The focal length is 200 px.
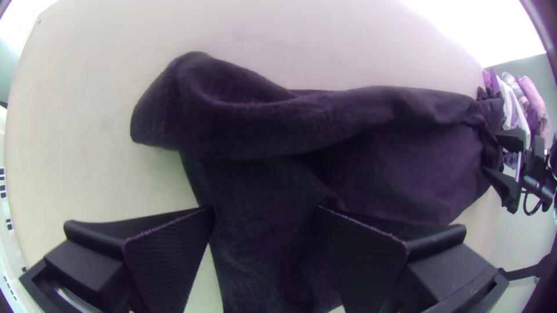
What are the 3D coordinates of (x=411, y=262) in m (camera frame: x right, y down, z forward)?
(0.042, 0.029, 0.040)

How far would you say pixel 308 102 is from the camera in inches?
4.02

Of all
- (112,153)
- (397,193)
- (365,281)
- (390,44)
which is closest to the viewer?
(365,281)

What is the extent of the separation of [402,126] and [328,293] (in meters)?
0.14

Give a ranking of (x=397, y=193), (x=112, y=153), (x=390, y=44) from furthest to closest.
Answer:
(x=390, y=44) > (x=397, y=193) > (x=112, y=153)

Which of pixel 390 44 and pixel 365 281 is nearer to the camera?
pixel 365 281

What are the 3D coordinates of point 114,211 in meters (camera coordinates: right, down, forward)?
(-0.101, 0.034, 0.104)

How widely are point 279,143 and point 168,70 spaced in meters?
0.07

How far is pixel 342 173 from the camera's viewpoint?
12.2 centimetres

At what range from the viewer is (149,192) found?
4.32 inches

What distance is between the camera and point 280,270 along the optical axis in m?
0.11

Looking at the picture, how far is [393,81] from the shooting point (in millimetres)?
150

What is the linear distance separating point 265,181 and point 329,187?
40 millimetres

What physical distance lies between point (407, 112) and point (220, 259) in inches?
6.61

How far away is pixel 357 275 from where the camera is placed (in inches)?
2.60

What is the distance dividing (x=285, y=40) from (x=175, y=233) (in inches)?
5.49

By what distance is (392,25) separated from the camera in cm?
15.5

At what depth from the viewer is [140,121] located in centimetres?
9.2

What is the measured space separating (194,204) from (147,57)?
0.346 feet

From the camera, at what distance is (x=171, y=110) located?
92 mm

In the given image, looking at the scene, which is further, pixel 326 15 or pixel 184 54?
pixel 326 15

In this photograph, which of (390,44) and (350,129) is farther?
(390,44)

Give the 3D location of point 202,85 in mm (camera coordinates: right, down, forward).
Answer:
(-33, -40, 97)
